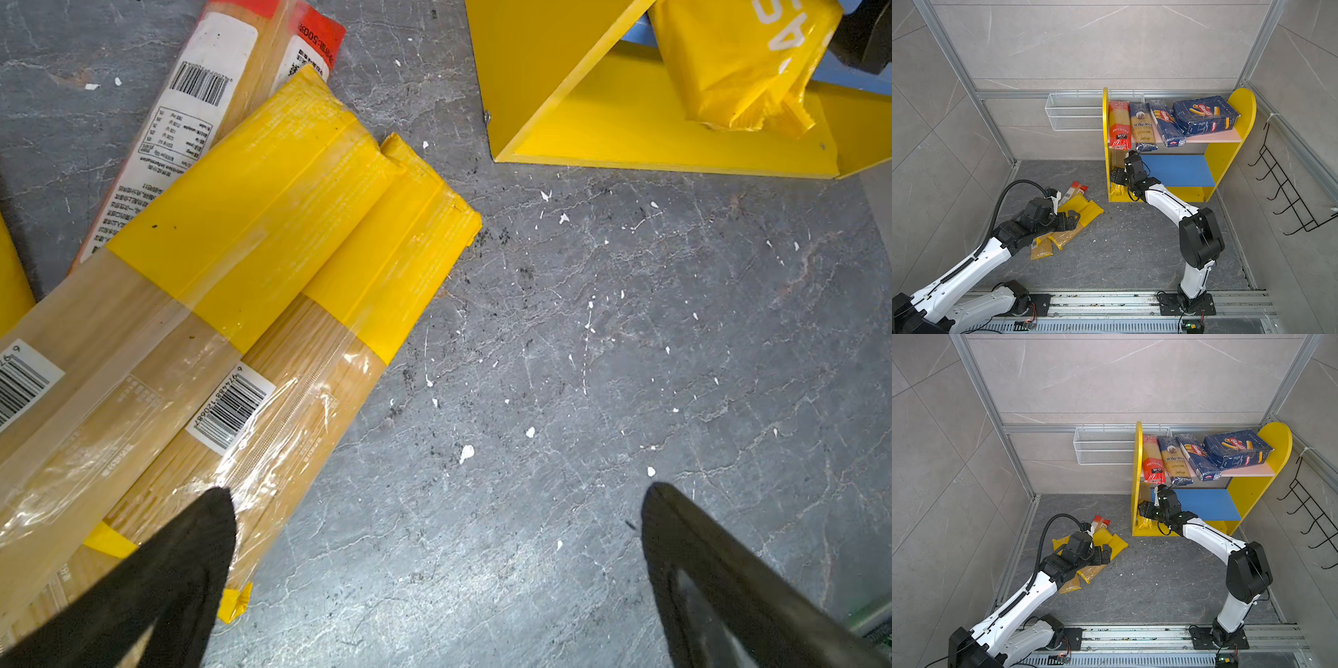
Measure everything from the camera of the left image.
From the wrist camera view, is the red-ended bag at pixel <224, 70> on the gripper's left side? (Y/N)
Y
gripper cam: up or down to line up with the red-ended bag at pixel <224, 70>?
up
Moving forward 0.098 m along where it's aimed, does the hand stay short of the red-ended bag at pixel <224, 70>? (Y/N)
Y
